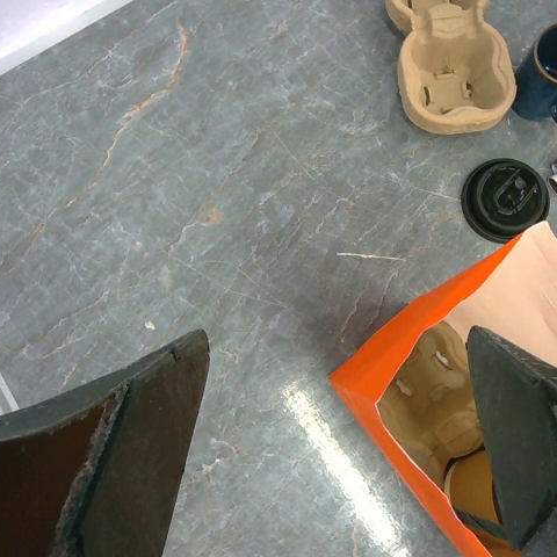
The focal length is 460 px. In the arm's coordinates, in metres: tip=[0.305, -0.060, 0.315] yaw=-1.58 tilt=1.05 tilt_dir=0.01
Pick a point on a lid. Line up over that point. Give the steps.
Lid: at (504, 192)
Spot straight below the gripper: (350, 351)
Gap right in the picture ≈ 0.156 m
Gap up in the picture ≈ 0.158 m
Picture right, in the arm's axes = (cos(yaw), sin(yaw)) = (cos(-1.58), sin(-1.58)) = (-0.009, -1.000)
Picture up, in the arm's axes = (-sin(yaw), cos(yaw)) = (1.000, -0.009)
Move = gap right × picture right + gap up × picture up = 0.156 × (-0.009, -1.000) + 0.158 × (1.000, -0.009) = (0.157, -0.157) m
New position = tip + move = (0.305, -0.060) + (0.157, -0.157) = (0.462, -0.217) m
Length of the move = √(0.157² + (-0.157)²) = 0.222 m
Lined up to begin with (within 0.02 m)? 0.222 ≥ 0.02, so no
